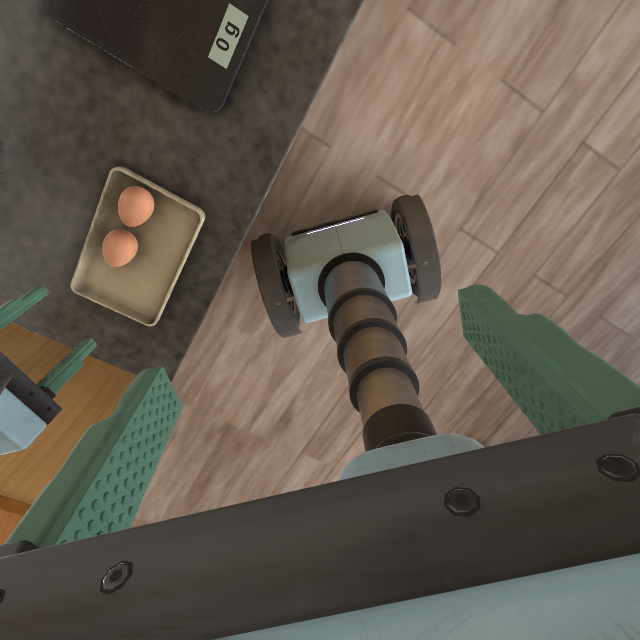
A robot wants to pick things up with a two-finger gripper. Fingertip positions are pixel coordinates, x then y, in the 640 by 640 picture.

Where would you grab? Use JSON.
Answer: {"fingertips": [[107, 224], [139, 264]]}

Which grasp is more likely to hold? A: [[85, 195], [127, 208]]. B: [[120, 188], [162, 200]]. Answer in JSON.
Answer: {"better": "B", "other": "finger_hits_object"}

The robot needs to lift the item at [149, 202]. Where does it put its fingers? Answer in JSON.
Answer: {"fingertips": [[117, 199], [163, 210]]}

